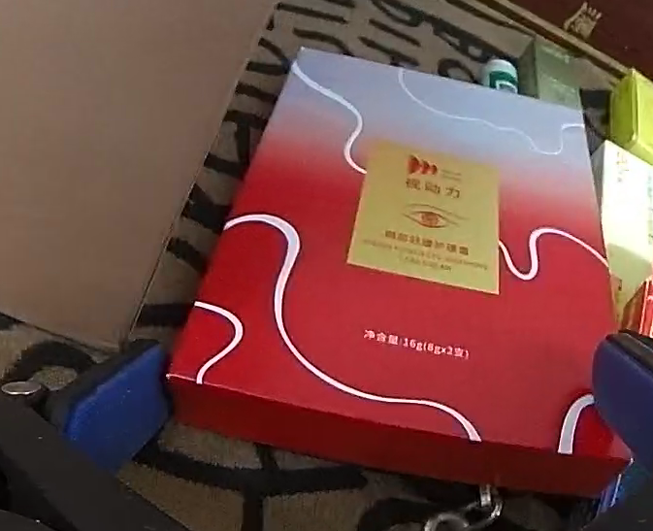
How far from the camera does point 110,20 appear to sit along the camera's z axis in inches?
3.71

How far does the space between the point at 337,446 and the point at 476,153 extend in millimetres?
99

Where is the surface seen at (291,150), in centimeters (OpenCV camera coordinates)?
(-1.0, -3.1, 19.4)

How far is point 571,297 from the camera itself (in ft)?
0.562

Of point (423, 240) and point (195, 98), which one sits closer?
point (195, 98)

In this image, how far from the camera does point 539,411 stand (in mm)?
148

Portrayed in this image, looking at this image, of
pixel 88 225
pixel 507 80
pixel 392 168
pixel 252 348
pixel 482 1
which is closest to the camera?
pixel 88 225

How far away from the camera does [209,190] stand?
20.1 cm

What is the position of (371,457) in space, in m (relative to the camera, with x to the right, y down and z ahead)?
(0.009, 0.041, 0.150)

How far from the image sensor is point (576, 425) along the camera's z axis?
0.146m

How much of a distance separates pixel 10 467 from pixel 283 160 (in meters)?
0.126

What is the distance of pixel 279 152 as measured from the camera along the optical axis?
193 millimetres

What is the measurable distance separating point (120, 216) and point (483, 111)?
5.38 inches

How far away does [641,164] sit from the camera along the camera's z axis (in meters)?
0.272

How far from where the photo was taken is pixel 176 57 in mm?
99

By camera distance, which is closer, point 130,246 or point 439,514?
point 130,246

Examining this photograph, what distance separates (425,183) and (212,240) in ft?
0.192

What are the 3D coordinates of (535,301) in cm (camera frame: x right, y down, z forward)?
(4.9, 0.9, 16.8)

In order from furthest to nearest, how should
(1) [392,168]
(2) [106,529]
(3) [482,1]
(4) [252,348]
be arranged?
1. (3) [482,1]
2. (1) [392,168]
3. (4) [252,348]
4. (2) [106,529]

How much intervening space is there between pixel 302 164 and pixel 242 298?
49 mm

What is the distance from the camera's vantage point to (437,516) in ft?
0.538

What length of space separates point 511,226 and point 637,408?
0.248ft

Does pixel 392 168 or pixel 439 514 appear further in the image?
pixel 392 168
